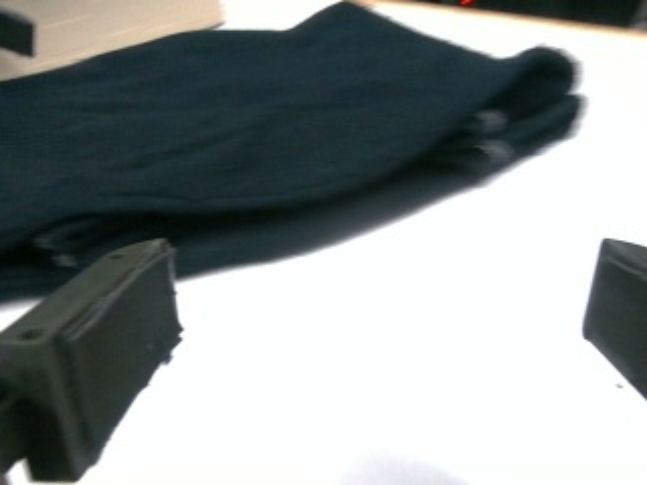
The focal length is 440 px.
how far away is the garment located at column 249, row 130 from the camera in this shot
Write numbers in words.
twenty-three centimetres
Is the spot at pixel column 21, row 419 in excess of 4 centimetres from the lens? Return a boolean.
true
How do the spot at pixel column 451, row 391 and the spot at pixel column 263, row 223 compare, which is closer to the camera?
the spot at pixel column 451, row 391
Say the depth of the spot at pixel column 265, row 376. Write numbers in words.
fourteen centimetres
Identify whichever of the spot at pixel column 57, row 419 and the spot at pixel column 579, row 239 lies farther from the camera.
the spot at pixel column 579, row 239
Report the point-to-point distance between the spot at pixel column 265, row 376 and the garment located at column 249, row 130. Write numbers in words.
thirteen centimetres
Distance of the spot at pixel column 63, row 49 from the lens? Write numbers in words.
thirty-six centimetres
